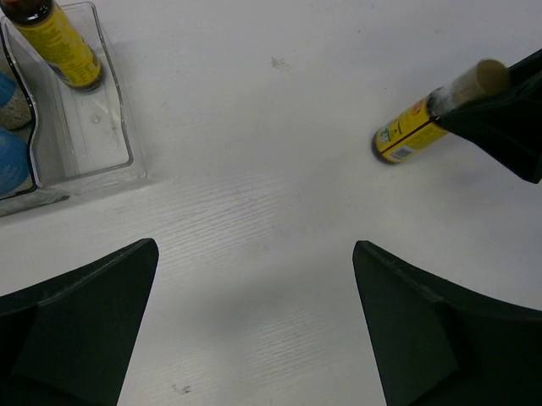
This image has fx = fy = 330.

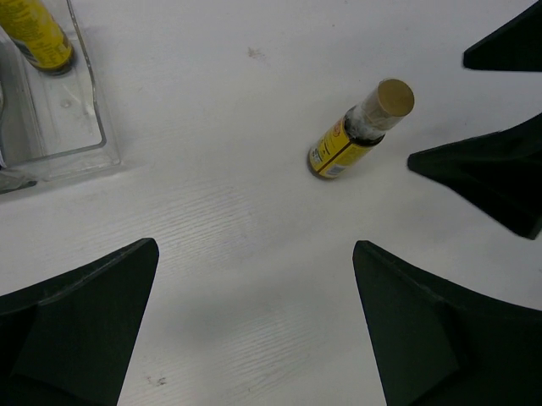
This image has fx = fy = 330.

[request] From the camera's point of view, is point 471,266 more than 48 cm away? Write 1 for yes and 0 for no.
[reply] 0
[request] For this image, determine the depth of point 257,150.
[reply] Roughly 35.6 cm.
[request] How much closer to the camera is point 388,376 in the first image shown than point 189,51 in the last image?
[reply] 25.4 cm.
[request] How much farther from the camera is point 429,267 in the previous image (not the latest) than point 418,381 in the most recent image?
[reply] 26.7 cm.
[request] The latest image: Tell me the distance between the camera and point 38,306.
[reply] Roughly 7.5 cm.
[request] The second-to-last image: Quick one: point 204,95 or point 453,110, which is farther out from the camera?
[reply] Point 204,95.
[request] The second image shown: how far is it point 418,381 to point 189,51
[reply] Roughly 37.5 cm.
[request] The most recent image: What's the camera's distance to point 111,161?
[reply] Roughly 32.8 cm.
